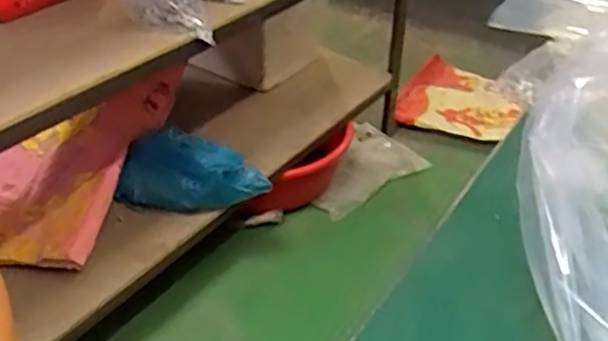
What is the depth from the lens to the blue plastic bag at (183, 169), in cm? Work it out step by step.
Opposite edges: (124, 161), (272, 186)
True size across the line of sight ≈ 28.8 cm
Size in the image = √((272 − 124)² + (186 − 161)²) = 150 px
Focal length ≈ 630 px
Distance = focal length × true size ÷ size in the image = 630 × 28.8 ÷ 150 = 121.0 cm
